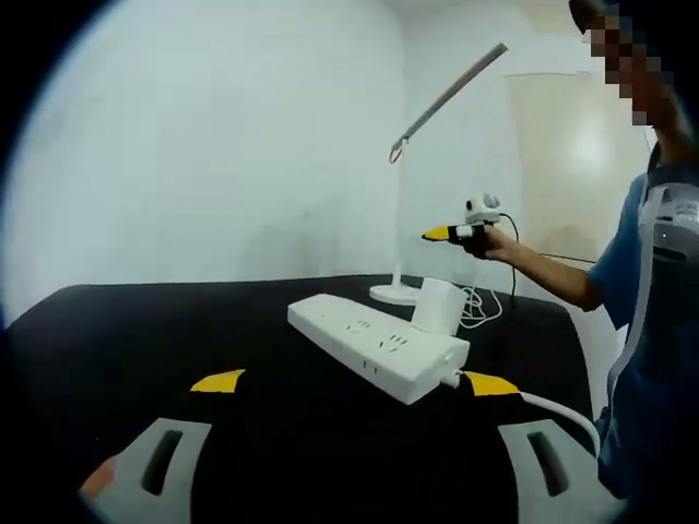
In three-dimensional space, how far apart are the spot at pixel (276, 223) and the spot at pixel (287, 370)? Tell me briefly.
Approximately 0.505 m.
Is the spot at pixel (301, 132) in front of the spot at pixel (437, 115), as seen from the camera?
yep
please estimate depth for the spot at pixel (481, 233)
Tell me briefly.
It's roughly 0.436 m from the lens.
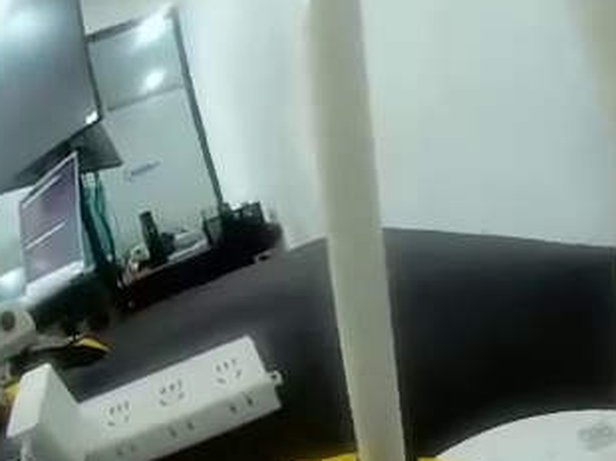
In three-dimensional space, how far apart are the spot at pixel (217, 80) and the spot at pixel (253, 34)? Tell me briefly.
Approximately 0.733 m.
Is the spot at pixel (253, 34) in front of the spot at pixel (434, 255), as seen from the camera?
nope
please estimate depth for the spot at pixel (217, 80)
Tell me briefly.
It's roughly 1.905 m from the lens.
